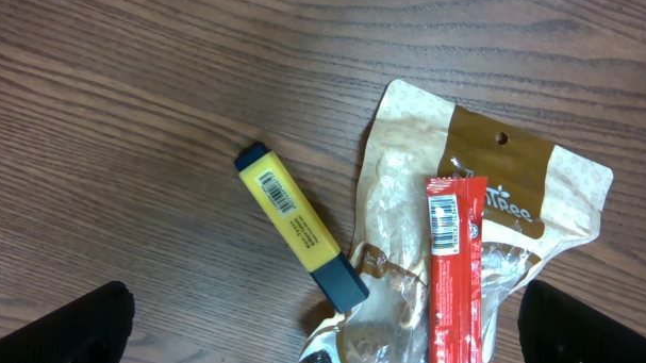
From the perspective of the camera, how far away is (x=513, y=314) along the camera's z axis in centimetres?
24.7

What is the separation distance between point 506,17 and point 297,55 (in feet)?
0.415

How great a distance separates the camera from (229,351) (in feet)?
0.804

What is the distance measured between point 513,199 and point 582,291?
0.351 ft

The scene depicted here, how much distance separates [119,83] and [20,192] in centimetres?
9.8

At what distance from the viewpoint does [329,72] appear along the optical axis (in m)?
0.208

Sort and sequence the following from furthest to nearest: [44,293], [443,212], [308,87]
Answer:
[44,293] > [308,87] > [443,212]

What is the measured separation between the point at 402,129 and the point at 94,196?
199mm

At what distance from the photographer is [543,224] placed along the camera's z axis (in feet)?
0.662

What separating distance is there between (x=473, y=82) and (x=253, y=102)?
0.135m

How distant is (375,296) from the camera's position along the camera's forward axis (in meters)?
0.217

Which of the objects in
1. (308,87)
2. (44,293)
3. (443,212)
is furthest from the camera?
(44,293)

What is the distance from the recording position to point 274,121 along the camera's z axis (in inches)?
8.37

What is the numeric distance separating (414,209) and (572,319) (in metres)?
0.126

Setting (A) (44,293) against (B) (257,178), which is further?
(A) (44,293)

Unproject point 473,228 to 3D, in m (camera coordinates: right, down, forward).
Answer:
(0.082, 0.026, 0.190)

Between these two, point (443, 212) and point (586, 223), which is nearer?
point (443, 212)

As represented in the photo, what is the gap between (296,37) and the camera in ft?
0.667

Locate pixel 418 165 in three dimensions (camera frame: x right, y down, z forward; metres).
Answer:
(0.055, -0.009, 0.199)

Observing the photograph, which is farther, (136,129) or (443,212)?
(136,129)

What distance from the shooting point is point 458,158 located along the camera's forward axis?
0.202m

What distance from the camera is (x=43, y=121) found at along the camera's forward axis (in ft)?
0.680

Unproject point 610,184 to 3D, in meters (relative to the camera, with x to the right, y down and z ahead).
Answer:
(0.190, 0.002, 0.229)
